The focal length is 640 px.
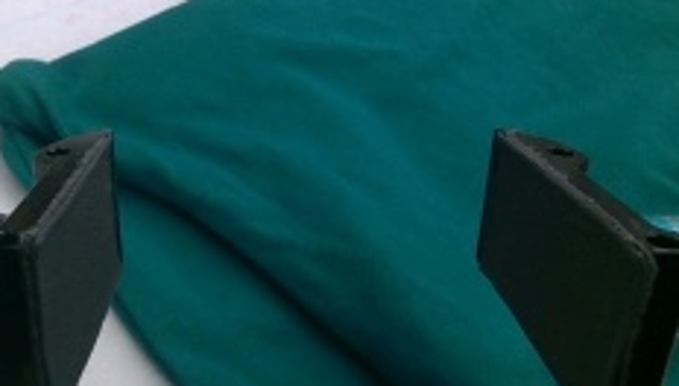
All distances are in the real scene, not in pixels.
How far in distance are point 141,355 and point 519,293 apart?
96mm

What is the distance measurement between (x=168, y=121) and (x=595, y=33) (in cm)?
20.6

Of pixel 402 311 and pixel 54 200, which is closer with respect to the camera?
pixel 54 200

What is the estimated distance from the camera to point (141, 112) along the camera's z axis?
195 millimetres

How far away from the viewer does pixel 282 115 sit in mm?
209

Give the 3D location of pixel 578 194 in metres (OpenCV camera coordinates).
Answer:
(0.031, 0.000, 0.090)

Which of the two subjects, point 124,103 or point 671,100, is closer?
point 124,103

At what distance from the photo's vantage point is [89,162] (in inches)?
3.55

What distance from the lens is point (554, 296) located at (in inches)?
3.68

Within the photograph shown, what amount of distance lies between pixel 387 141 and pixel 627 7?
0.580 ft

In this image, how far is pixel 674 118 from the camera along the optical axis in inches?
10.63

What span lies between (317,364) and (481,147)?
104mm

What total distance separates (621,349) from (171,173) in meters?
0.13

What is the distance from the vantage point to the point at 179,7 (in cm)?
23.4

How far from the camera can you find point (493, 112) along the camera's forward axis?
24.5cm

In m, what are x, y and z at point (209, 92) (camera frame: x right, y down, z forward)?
(-0.044, -0.034, 0.207)

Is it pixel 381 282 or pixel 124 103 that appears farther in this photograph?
pixel 124 103

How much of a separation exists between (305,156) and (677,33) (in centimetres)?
21.5

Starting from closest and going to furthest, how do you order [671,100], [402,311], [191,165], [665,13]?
[402,311] < [191,165] < [671,100] < [665,13]

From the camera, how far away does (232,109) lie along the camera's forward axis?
20.4 cm

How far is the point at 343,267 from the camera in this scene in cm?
17.0

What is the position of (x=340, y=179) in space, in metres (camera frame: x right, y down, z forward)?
(0.000, -0.004, 0.195)

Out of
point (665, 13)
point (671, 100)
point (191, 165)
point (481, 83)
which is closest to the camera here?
point (191, 165)
